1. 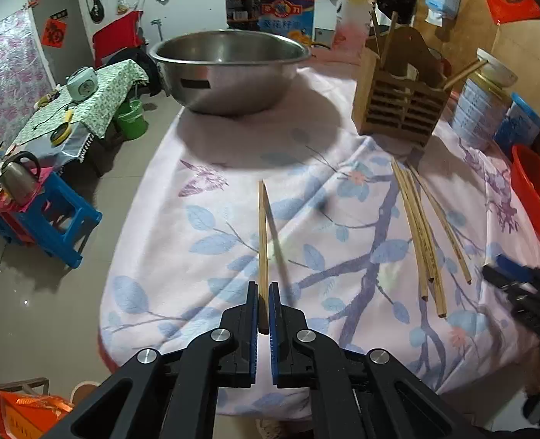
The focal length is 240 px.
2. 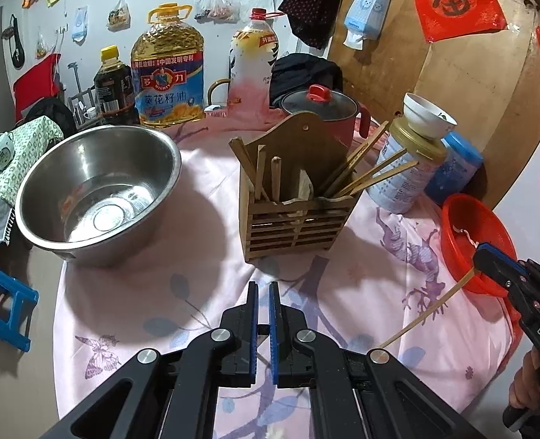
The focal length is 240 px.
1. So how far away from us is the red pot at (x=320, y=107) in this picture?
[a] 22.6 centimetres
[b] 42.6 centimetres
b
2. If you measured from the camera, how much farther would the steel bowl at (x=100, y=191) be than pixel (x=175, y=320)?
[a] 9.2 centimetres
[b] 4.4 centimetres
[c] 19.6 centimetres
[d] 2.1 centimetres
a
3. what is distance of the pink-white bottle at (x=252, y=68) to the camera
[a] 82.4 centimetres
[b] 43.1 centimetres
b
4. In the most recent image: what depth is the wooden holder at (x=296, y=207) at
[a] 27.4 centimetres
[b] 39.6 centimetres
a
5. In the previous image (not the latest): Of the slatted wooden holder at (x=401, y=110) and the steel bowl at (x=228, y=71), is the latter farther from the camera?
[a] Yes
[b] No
b
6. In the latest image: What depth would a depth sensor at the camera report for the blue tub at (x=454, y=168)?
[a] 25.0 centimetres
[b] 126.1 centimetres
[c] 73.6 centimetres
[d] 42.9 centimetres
d
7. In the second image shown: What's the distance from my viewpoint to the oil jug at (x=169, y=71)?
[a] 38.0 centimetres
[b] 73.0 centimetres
a
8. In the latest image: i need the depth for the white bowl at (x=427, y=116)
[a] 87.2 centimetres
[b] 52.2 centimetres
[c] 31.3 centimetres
c
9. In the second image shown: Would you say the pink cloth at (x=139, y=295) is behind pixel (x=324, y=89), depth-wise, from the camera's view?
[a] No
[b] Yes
a
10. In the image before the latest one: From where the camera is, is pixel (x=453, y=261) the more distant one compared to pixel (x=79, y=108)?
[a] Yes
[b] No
b
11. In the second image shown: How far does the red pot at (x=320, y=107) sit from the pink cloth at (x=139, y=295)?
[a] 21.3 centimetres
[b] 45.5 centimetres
b
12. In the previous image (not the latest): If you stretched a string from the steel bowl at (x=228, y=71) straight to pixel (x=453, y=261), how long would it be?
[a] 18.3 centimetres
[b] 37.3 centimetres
b
